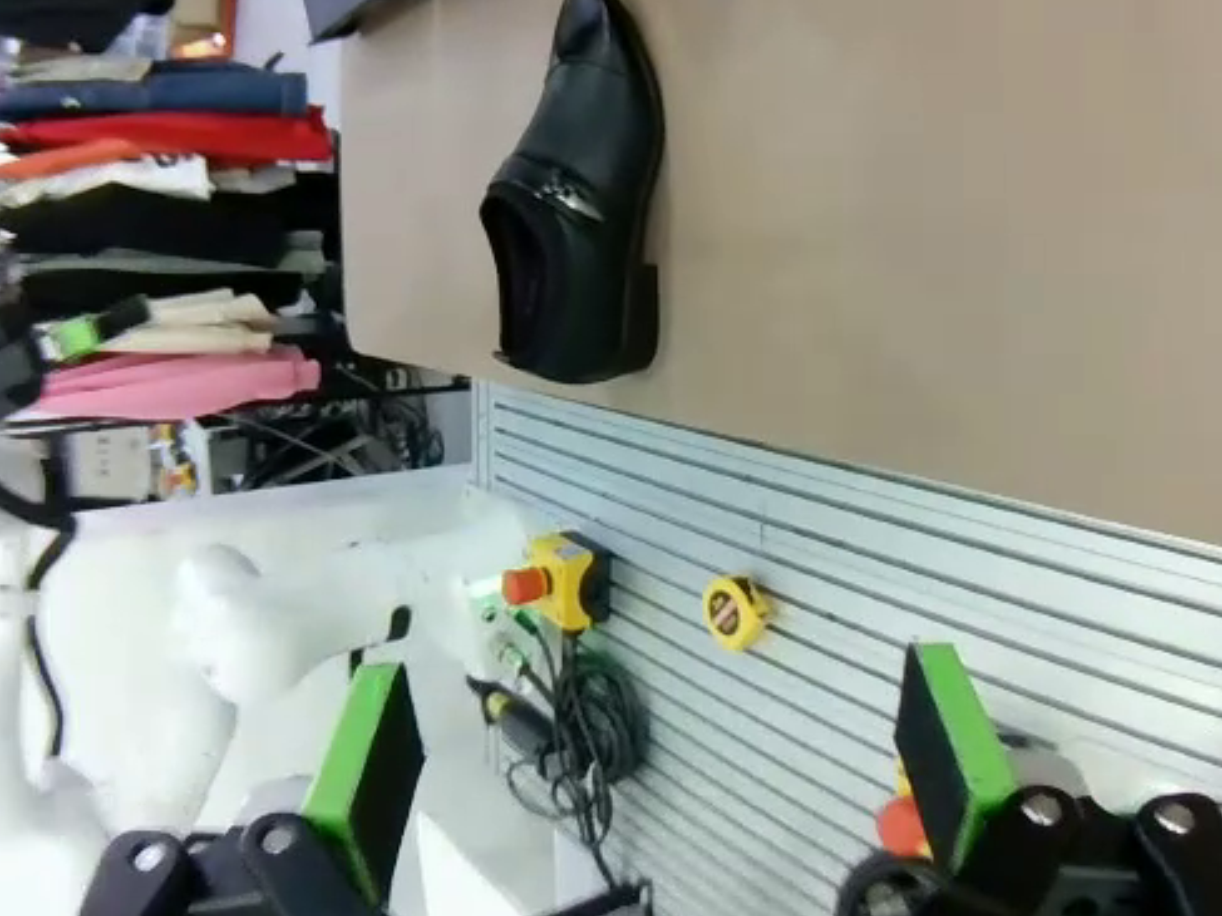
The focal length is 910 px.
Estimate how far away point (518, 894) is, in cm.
105.2
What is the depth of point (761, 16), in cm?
49.2
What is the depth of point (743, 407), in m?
0.545
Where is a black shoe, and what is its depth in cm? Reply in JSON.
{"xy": [568, 199], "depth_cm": 54.9}
